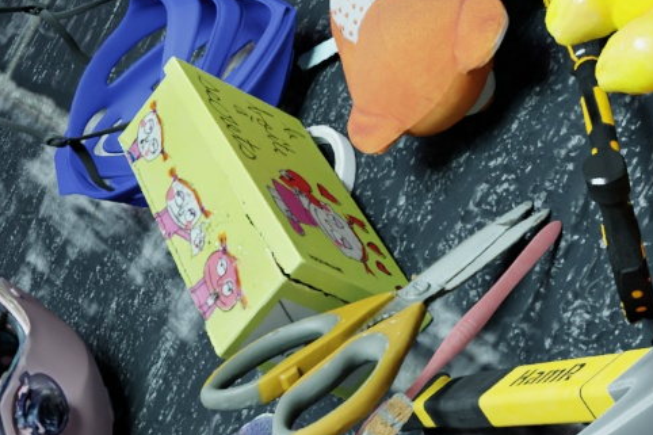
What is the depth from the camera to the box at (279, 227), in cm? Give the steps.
Opposite edges: (173, 59), (294, 320)
Actual size across the line of sight ≈ 18.2 cm
Size in pixels = √((294 − 173)² + (320 − 59)²) = 288 px
Focal length ≈ 1240 px
Distance = focal length × actual size / size in pixels = 1240 × 18.2 / 288 = 78.4 cm
